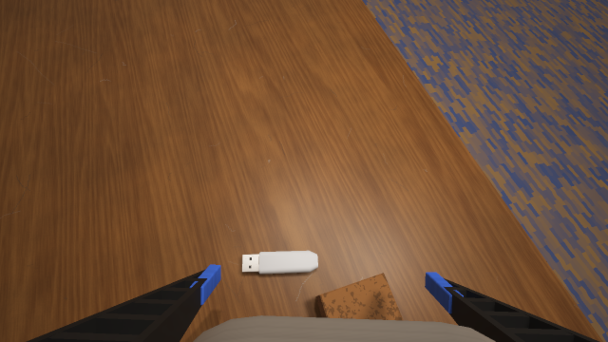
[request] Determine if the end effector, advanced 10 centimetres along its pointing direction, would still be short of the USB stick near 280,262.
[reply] No.
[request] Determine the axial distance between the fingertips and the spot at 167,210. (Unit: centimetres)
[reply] 7.0 centimetres.
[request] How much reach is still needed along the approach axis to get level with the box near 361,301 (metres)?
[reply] 0.030 metres.
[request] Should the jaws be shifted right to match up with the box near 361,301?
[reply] Yes.
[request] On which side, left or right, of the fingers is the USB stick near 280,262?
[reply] Left.
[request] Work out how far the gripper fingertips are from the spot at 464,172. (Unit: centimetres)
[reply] 18.3 centimetres.
